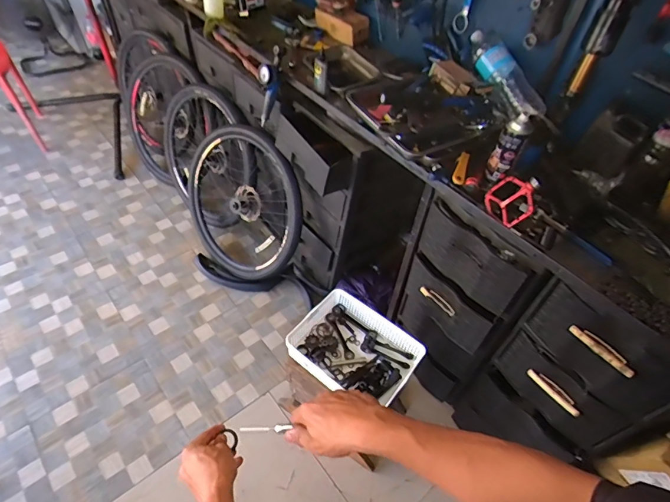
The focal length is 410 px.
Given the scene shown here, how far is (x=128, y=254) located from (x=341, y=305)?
1192mm

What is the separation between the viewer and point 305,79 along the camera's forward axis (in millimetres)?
1401

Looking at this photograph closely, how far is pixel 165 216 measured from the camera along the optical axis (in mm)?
2118

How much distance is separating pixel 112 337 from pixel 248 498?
0.827 m

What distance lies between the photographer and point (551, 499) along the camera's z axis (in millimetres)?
384

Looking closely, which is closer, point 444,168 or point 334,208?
point 444,168

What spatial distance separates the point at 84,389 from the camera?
1504mm

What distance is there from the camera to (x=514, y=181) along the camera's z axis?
0.964 metres

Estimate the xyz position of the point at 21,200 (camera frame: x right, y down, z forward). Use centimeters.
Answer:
(-160.9, -26.2, 211.7)

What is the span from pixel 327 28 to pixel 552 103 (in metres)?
0.927

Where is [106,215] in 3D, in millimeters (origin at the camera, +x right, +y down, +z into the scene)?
(-1173, -180, 2116)

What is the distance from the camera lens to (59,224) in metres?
2.015

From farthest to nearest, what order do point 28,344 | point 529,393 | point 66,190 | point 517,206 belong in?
1. point 66,190
2. point 28,344
3. point 529,393
4. point 517,206

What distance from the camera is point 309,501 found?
131.6 centimetres

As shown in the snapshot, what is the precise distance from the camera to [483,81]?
4.052 feet

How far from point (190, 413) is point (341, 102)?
1.183 meters

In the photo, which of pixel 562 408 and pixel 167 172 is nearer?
pixel 562 408

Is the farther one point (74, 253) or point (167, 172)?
point (167, 172)

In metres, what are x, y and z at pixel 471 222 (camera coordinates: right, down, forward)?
(0.338, -0.071, 1.020)

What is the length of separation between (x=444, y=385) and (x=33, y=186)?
226.6cm

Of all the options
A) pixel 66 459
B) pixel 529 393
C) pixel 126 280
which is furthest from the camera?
pixel 126 280

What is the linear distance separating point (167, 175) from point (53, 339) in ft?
3.412

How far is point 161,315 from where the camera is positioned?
1.714 m
